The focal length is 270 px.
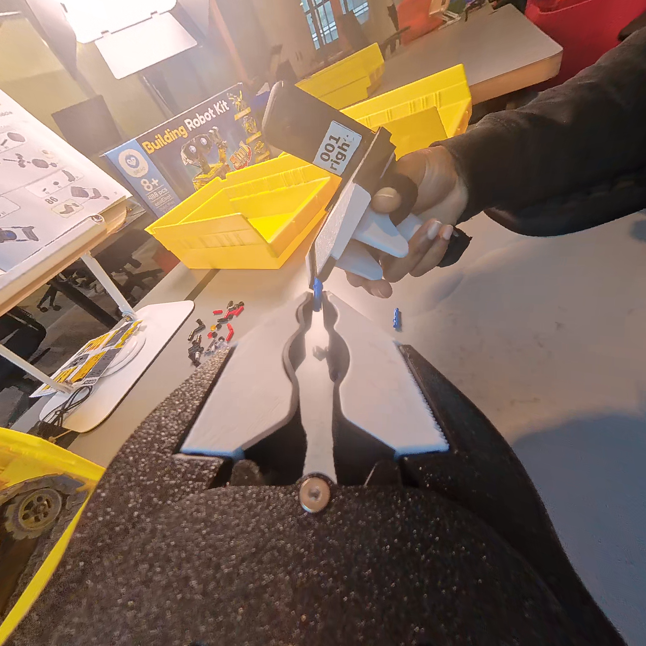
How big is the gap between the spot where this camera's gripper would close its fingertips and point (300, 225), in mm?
309

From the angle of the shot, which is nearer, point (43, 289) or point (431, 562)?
point (431, 562)

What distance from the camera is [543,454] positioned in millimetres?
157

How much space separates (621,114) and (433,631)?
375mm

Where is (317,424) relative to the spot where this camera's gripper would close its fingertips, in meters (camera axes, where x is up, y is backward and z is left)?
(-0.098, -0.070, 0.005)

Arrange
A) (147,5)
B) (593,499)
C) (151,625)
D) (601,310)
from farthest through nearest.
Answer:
(147,5) → (601,310) → (593,499) → (151,625)

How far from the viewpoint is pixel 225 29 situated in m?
0.567

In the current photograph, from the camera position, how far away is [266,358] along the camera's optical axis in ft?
0.299

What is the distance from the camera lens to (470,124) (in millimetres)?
560

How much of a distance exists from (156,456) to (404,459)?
5.7cm

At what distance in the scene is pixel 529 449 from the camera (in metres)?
0.161

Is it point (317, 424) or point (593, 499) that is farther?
point (317, 424)

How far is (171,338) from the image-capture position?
40.4 cm

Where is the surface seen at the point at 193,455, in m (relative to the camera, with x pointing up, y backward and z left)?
(-0.031, -0.063, 0.030)

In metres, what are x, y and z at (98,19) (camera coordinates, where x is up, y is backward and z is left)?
(0.533, -0.475, 0.394)

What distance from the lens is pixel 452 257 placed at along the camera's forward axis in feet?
0.795

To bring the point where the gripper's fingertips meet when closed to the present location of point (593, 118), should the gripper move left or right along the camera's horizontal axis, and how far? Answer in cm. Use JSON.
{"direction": "right", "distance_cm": 23.0}

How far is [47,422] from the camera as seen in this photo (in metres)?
0.361

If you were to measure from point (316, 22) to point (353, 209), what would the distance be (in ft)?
16.613

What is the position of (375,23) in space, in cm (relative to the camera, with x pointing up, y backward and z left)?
(365.3, -330.1, -64.5)

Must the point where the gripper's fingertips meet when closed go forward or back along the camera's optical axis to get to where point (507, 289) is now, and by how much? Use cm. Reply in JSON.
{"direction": "forward", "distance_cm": 9.1}

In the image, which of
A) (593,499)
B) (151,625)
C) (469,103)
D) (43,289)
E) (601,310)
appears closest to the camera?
(151,625)

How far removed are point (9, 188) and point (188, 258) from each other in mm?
242

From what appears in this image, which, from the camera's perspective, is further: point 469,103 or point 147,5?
point 147,5

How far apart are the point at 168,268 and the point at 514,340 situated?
2.377 m

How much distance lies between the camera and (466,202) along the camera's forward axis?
0.248m

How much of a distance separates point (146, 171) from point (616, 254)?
0.707 m
